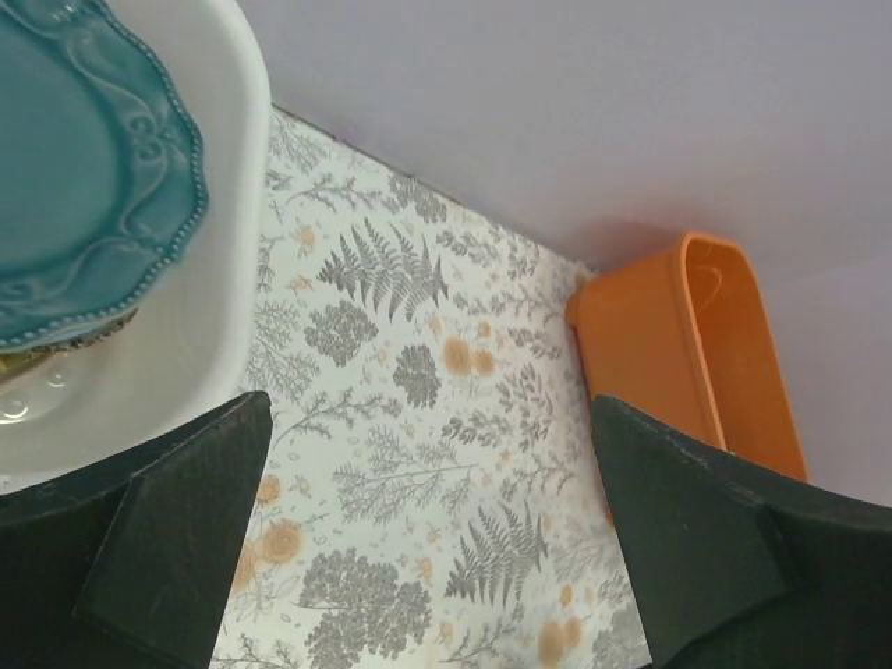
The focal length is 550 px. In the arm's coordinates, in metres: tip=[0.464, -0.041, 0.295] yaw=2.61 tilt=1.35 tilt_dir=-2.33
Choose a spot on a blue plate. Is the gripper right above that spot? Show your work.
Blue plate: pixel (103, 191)
Going straight down, the gripper lands at: (124, 486)
Offset right in the image ~ -0.065 m
Offset up in the image ~ 0.124 m
Image right, in the arm's axes = (cos(yaw), sin(yaw)) = (cos(2.61), sin(2.61)) = (-0.862, 0.507)
Image up, in the arm's axes = (-sin(yaw), cos(yaw)) = (-0.507, -0.862)
Move = offset right * image right + offset up * image up = -0.065 * (-0.862, 0.507) + 0.124 * (-0.507, -0.862) = (-0.007, -0.140) m
Goal = tip + move = (0.464, -0.041) + (-0.007, -0.140) = (0.457, -0.181) m
Length of the move = sqrt((-0.007)**2 + (-0.140)**2) = 0.140 m
Lined up (within 0.02 m)? 0.140 >= 0.02, so no
